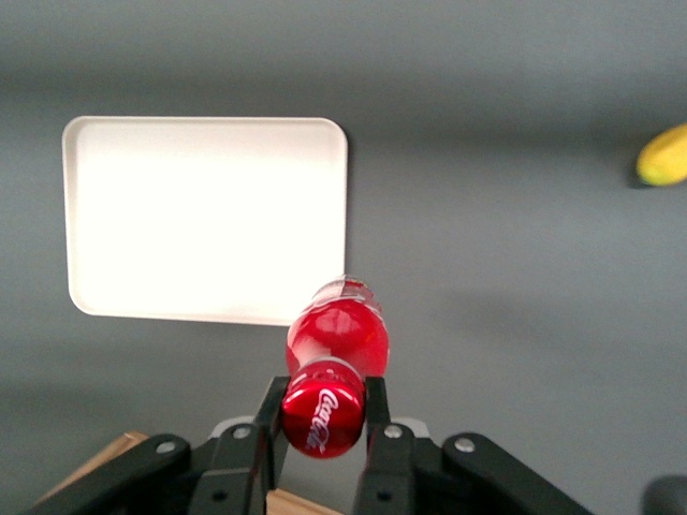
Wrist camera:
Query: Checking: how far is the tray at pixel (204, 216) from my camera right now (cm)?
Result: 54.9 centimeters
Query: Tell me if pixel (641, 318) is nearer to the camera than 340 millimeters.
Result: No
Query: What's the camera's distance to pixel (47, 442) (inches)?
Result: 23.8 inches
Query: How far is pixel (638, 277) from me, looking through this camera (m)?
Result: 0.515 meters
